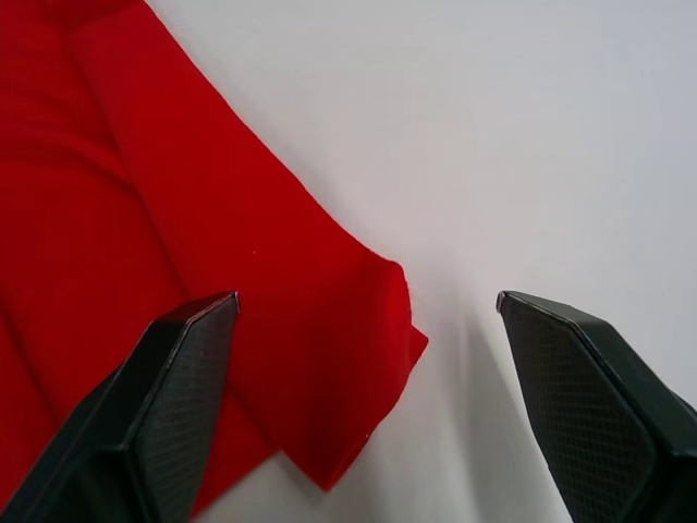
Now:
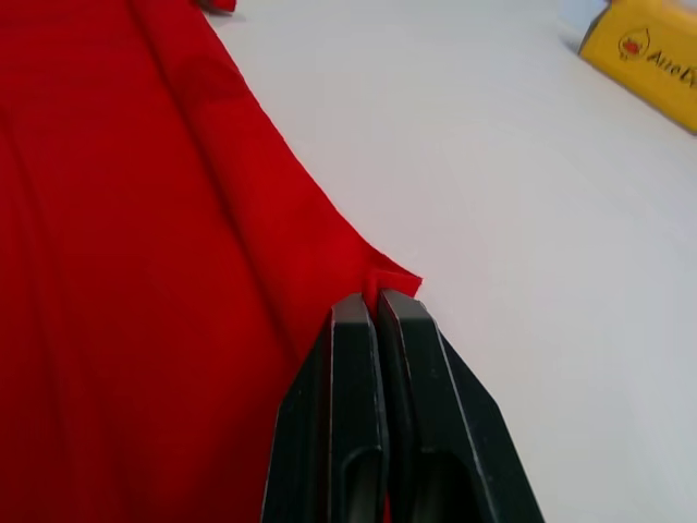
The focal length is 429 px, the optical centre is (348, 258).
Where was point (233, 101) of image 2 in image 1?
[124, 19]
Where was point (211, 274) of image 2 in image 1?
[128, 202]
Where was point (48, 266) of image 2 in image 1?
out of view
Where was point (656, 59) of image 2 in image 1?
out of view
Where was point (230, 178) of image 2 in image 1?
[128, 102]
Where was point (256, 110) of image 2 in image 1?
[150, 20]
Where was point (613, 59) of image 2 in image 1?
out of view
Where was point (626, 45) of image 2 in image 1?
out of view
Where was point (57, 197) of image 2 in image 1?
out of view
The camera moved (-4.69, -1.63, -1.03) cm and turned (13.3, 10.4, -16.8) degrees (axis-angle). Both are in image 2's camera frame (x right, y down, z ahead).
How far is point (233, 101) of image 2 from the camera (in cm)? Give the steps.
Match in image 1: (124, 19)
Lens distortion: small
Corrected for the turn = (124, 19) rotated by (-13.3, -10.4, 16.8) degrees = (116, 57)
Parallax in x = 116 - 233 = -117 px
Pixels from centre = 116 - 348 = -232 px
Depth = (focal length * move right - pixels from centre * move ahead) / parallax = (429 * (-4.69) - (-232) * (-1.03)) / (-117) = (-2012.01 - 238.96) / (-117) = -2250.97 / (-117) = 19.2 cm
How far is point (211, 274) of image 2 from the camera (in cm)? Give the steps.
Match in image 1: (128, 202)
Lens distortion: small
Corrected for the turn = (128, 202) rotated by (-13.3, -10.4, 16.8) degrees = (40, 221)
Parallax in x = 40 - 211 = -171 px
Pixels from centre = 40 - 348 = -308 px
Depth = (focal length * move right - pixels from centre * move ahead) / parallax = (429 * (-4.69) - (-308) * (-1.03)) / (-171) = (-2012.01 - 317.24) / (-171) = -2329.25 / (-171) = 13.6 cm
